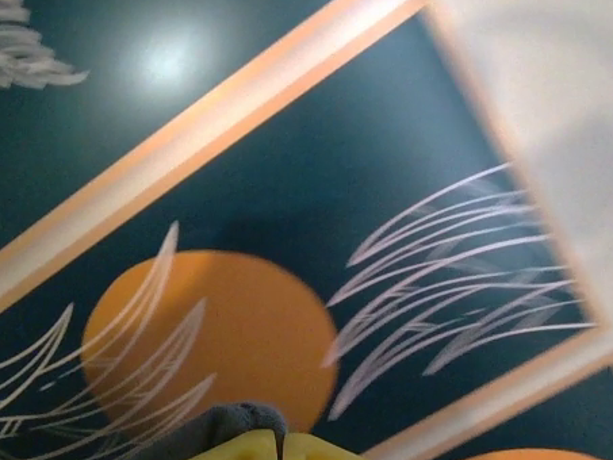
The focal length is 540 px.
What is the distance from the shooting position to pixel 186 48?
1.310 ft

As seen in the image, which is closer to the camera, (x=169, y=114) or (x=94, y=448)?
(x=169, y=114)

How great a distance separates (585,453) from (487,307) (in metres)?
0.19

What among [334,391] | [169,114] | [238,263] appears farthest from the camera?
[334,391]

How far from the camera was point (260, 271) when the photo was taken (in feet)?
1.48

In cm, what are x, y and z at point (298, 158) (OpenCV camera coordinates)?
(-0.7, -5.5, 42.7)

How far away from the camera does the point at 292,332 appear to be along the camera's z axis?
1.531 feet

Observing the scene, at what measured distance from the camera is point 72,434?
1.575ft

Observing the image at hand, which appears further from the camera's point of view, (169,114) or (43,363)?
(43,363)

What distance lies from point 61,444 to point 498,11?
52.6 centimetres

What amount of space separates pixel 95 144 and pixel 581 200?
15.44 inches

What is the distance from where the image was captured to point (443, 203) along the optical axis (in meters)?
0.45

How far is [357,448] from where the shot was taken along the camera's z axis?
50.3cm

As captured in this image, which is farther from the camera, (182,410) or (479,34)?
(182,410)

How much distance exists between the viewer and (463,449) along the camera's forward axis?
0.51 metres

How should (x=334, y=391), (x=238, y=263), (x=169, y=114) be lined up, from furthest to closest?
(x=334, y=391) > (x=238, y=263) > (x=169, y=114)

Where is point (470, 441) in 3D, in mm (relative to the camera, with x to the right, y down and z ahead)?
(156, 202, 508)

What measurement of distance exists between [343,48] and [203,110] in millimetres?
114

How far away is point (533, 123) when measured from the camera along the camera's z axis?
433 mm

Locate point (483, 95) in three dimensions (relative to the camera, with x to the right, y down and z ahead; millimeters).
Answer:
(134, -102, 424)

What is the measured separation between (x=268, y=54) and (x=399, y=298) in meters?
0.23

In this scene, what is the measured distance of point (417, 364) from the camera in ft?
1.58

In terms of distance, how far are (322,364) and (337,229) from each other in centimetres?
12.6
